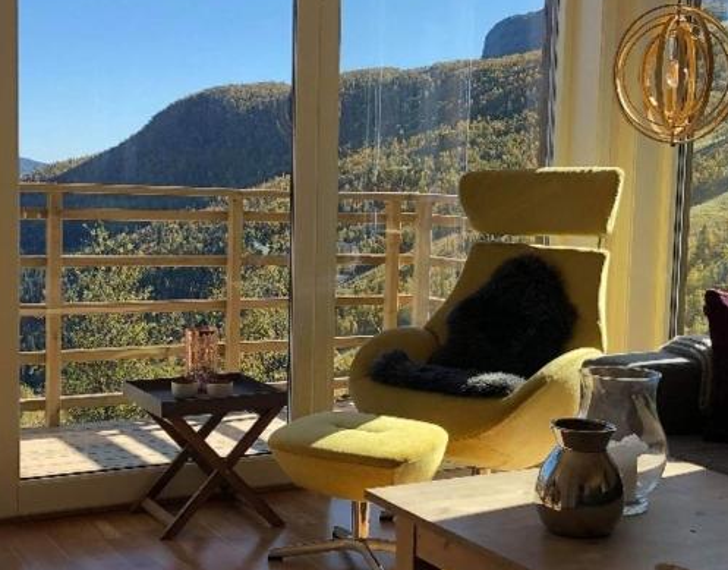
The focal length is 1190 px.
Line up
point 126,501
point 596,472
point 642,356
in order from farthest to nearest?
point 126,501 > point 642,356 > point 596,472

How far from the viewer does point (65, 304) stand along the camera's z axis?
14.0 ft

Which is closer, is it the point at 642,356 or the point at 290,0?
the point at 642,356

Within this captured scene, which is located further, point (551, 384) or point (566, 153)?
point (566, 153)

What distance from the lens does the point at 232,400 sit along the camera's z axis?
3894 millimetres

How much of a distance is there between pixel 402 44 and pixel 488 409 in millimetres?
1716

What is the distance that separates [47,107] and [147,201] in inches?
18.7

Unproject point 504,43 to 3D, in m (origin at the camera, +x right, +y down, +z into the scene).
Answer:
(0.59, -1.01, 5.00)

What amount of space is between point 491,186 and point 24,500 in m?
1.98

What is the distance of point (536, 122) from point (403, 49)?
0.77m

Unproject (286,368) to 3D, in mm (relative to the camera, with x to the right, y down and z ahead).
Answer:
(-299, 324, 4624)

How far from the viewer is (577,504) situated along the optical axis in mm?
2220

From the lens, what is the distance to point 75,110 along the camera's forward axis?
4224mm

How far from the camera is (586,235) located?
418 cm

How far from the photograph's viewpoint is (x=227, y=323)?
4.52 m

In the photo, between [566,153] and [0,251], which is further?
[566,153]

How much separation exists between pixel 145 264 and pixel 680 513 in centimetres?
248

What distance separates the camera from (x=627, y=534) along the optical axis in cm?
229

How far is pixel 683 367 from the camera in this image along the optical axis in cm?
348

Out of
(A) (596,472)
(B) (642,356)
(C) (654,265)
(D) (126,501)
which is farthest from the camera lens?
(C) (654,265)

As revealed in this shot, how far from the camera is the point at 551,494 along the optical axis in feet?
7.39

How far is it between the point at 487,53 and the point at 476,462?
192cm

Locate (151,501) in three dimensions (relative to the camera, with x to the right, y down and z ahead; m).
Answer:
(-0.74, 0.76, 4.21)
